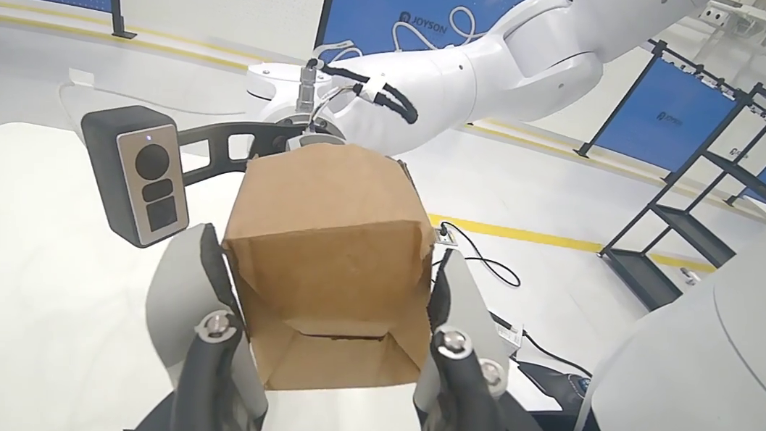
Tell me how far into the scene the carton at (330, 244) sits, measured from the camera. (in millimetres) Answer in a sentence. The carton at (330, 244) lies at roughly 107 mm from the camera.
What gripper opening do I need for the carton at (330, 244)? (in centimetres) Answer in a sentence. Width-wise, the carton at (330, 244) comes in at 6.4 cm.
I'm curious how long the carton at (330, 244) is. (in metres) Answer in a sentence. The longest side of the carton at (330, 244) is approximately 0.095 m.
